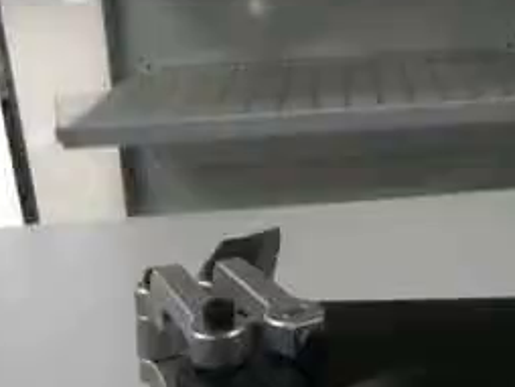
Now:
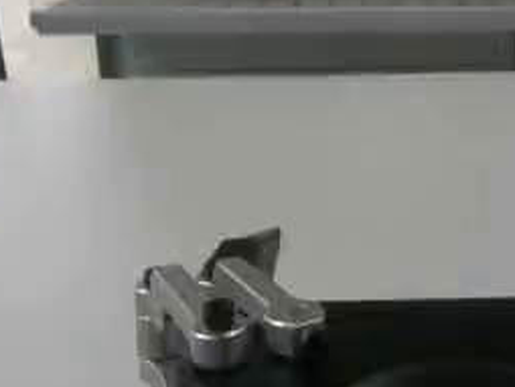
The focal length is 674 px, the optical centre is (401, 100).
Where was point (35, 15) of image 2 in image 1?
[60, 131]
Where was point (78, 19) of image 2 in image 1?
[101, 131]
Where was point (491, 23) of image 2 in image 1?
[506, 113]
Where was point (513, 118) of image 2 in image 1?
out of view
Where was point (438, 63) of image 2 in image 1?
[456, 149]
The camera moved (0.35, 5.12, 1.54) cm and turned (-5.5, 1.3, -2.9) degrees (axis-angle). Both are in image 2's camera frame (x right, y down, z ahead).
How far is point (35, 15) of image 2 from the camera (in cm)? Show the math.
Same point in image 1: (60, 131)
Lens distortion: small
Without the rotation = (60, 131) rotated by (5.5, -1.3, 2.9) degrees = (41, 48)
Shift in y = 48 − 15 = 33 px
Pixels from centre = 48 − 100 = -52 px
Depth = (focal length × move down − pixels from centre × move ahead) ÷ shift = (674 × 5.12 − (-52) × 1.54) ÷ 33 = (3450.88 − (-80.08)) ÷ 33 = 3530.96 ÷ 33 = 107.0 cm
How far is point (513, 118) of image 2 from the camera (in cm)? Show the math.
Same point in image 1: out of view, so can't triangulate
Depth by eye ≈ 50.4 cm
